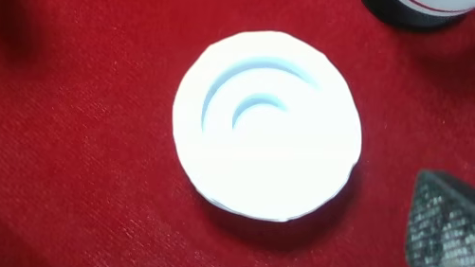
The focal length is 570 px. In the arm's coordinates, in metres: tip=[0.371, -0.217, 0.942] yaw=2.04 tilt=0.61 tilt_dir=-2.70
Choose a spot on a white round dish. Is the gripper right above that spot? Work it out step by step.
White round dish: pixel (265, 124)
Where the gripper would land: (170, 204)
Gap right in the image ≈ 0.056 m
Gap up in the image ≈ 0.044 m
Image right, in the arm's axes = (cos(yaw), sin(yaw)) = (cos(2.04), sin(2.04)) = (-0.452, 0.892)
Image up, in the arm's axes = (-sin(yaw), cos(yaw)) = (-0.892, -0.452)
Move = gap right × image right + gap up × image up = 0.056 × (-0.452, 0.892) + 0.044 × (-0.892, -0.452) = (-0.065, 0.030) m
Target = tip + move = (0.371, -0.217) + (-0.065, 0.030) = (0.306, -0.187) m
Length of the move = √((-0.065)² + 0.030²) = 0.072 m
Lined up (within 0.02 m)? 0.072 ≥ 0.02, so no
